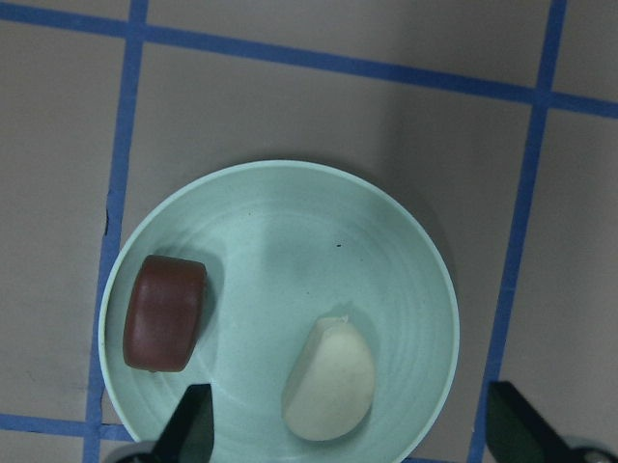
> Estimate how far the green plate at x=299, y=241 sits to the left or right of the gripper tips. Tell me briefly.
About 2 cm to the left.
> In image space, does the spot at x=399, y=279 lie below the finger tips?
No.
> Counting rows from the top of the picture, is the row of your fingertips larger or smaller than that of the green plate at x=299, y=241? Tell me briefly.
The row number is larger for the fingertips.
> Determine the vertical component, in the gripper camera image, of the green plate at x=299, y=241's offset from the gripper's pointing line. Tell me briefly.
Offset is 4 cm up.
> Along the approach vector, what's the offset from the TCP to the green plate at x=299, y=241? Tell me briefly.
Approx. 11 cm.
